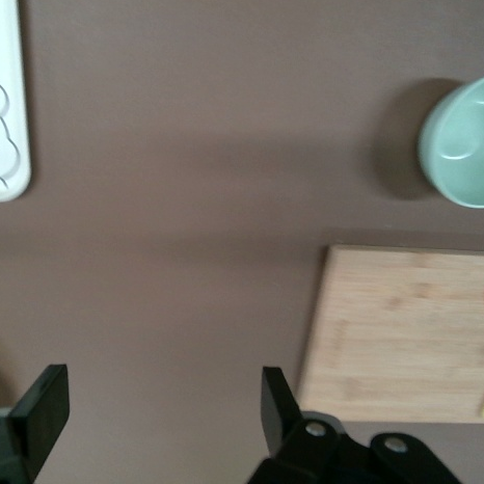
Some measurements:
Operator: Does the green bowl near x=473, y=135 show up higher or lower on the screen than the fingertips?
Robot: Higher.
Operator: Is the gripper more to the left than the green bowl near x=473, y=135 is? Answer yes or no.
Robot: Yes.
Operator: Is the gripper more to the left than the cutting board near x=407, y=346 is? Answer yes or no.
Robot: Yes.
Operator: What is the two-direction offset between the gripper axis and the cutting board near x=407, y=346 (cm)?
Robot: Right 26.7 cm; down 10.7 cm.
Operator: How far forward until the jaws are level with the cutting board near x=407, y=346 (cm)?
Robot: 29.8 cm.
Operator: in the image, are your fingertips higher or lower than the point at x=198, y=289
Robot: Lower.
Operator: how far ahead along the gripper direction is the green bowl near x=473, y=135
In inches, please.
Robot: 9.4 in.
